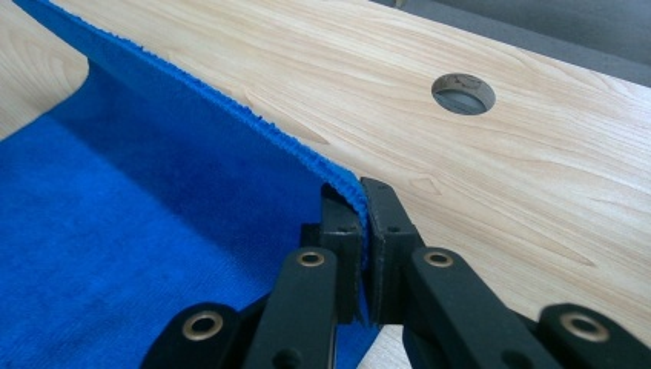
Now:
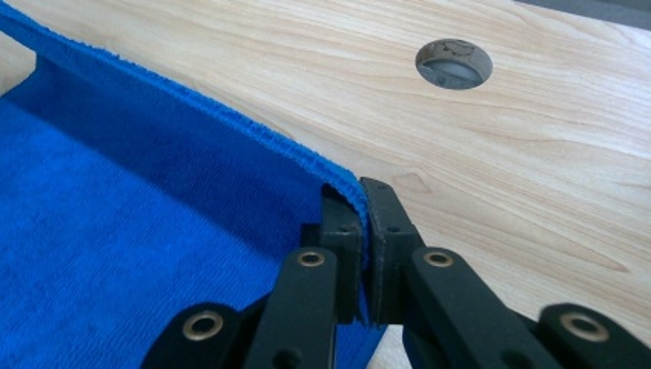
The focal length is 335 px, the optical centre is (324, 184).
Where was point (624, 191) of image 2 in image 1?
[596, 205]
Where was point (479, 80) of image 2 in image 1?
[484, 109]
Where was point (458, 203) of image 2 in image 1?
[462, 204]
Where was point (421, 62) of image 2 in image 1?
[435, 90]
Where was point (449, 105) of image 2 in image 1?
[458, 126]
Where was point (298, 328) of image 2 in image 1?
on the gripper
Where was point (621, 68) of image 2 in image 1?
[600, 108]
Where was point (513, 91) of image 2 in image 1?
[511, 120]
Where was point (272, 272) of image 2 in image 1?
hidden
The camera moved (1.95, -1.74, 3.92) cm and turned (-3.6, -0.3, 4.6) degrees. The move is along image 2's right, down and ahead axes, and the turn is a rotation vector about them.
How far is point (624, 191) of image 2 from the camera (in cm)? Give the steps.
Match in image 1: (596, 205)
Lens distortion: small
Without the rotation = (596, 205) rotated by (3.6, 0.3, -4.6) degrees = (599, 162)
Disparity in y = 162 - 191 = -29 px
Pixels from centre = 162 - 184 = -22 px
Depth = (focal length · move down - pixels from centre · move ahead) / disparity = (335 · (-1.74) - (-22) · 3.92) / (-29) = (-582.9 - (-86.24)) / (-29) = -496.66 / (-29) = 17.1 cm
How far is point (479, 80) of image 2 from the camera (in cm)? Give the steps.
Match in image 1: (484, 109)
Lens distortion: small
Without the rotation = (484, 109) rotated by (3.6, 0.3, -4.6) degrees = (481, 73)
Disparity in y = 73 - 80 = -7 px, too small to triangulate
Depth ≈ 21.6 cm
